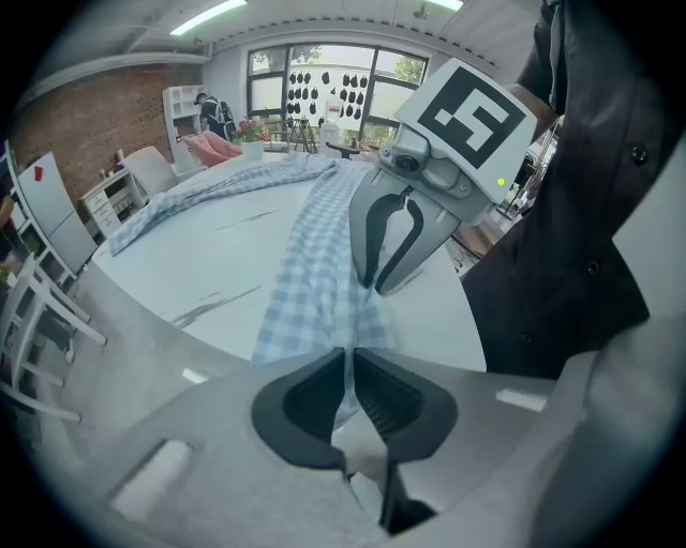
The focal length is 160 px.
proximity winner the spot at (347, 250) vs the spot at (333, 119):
the spot at (347, 250)
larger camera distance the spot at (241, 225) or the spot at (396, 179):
the spot at (241, 225)
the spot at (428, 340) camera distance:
142mm
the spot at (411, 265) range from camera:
142mm
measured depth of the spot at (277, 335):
124mm
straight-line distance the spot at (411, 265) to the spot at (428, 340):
77mm
